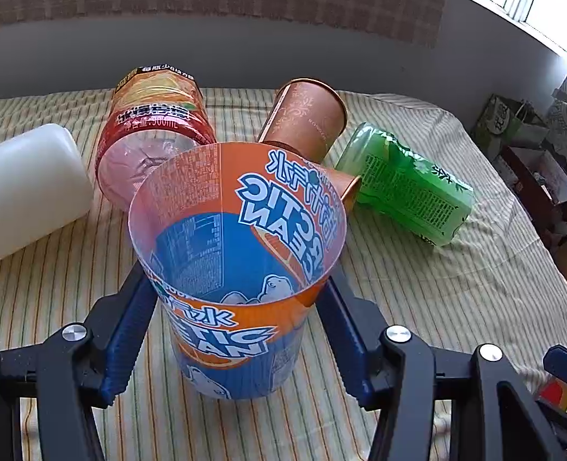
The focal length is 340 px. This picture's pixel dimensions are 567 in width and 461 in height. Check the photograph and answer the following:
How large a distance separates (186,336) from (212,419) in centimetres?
9.7

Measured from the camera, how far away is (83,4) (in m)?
0.298

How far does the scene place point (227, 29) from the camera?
40.0cm

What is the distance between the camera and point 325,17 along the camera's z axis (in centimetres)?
42.6

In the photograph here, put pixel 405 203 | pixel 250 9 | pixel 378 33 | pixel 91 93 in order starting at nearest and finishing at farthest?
1. pixel 405 203
2. pixel 91 93
3. pixel 250 9
4. pixel 378 33

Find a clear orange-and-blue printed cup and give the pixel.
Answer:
[238,268]

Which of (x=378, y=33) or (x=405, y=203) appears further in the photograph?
(x=378, y=33)

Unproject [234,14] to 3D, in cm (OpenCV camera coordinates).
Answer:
(-6.0, -29.2, 38.6)

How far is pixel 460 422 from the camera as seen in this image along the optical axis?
6.7cm

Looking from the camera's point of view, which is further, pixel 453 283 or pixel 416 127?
pixel 416 127

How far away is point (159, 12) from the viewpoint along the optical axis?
1.143ft

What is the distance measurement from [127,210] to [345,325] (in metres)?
0.185

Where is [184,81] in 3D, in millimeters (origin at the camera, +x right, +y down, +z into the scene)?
(-74, -113, 228)

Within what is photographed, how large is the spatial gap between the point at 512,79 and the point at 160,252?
3.022 feet

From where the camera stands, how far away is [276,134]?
25.1cm

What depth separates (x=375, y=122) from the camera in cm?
38.8

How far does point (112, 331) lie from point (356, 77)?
563 mm

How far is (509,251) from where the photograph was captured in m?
0.308
